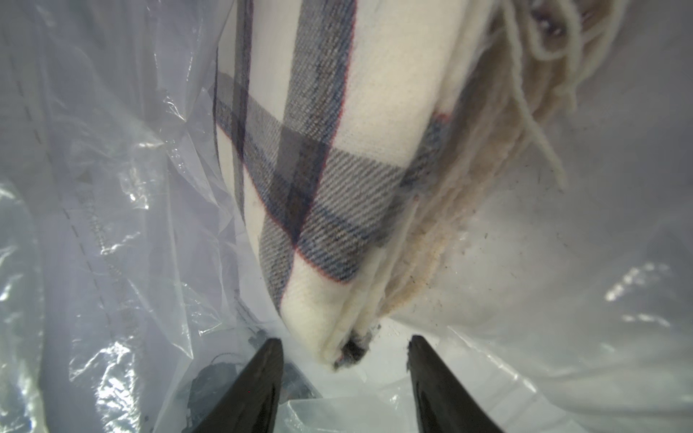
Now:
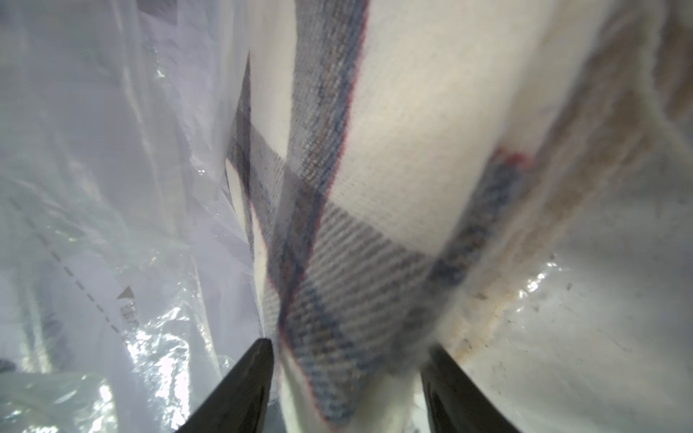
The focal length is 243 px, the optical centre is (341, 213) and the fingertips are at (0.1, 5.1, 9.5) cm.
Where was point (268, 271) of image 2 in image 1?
[269, 215]
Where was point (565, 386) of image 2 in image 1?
[480, 313]
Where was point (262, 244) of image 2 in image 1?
[256, 197]
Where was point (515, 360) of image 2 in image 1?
[448, 297]
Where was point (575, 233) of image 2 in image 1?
[491, 195]
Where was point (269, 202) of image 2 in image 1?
[265, 160]
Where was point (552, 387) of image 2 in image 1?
[471, 315]
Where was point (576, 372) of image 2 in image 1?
[487, 299]
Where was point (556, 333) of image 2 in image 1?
[476, 271]
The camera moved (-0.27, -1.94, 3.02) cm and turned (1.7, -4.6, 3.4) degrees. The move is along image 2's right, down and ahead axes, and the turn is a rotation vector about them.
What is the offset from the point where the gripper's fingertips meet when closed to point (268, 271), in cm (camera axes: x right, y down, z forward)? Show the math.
Same point in image 1: (269, 215)
Lens distortion: small, but non-square pixels can throw off triangulation
Depth ≈ 11.6 cm
Right of the camera ≈ -3.5 cm
Down from the camera ≈ 2.6 cm
Offset = (right, down, depth) - fingertips = (-3.5, 2.6, 11.6) - (0.1, 5.1, 9.5) = (-3.6, -2.5, 2.1) cm
Between the fingers? no
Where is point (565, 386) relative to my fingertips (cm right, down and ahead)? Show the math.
Same point in image 1: (480, 313)
Lens distortion: small
Without the rotation = (480, 313) rotated by (-1.7, 4.6, -3.4) degrees = (516, 317)
Parallax in y = 317 - 386 = -69 px
Pixels from centre = 317 - 213 = 104 px
Depth = (focal length * move down - pixels from centre * move ahead) / parallax = (243 * (-1.94) - 104 * 3.02) / (-69) = (-471.42 - 314.08) / (-69) = -785.5 / (-69) = 11.4 cm
Right of the camera ≈ 10.5 cm
Down from the camera ≈ 7.6 cm
Offset = (right, down, depth) - fingertips = (10.5, 7.6, 11.4) - (0.1, 5.1, 9.5) = (10.4, 2.5, 1.9) cm
Between the fingers? no
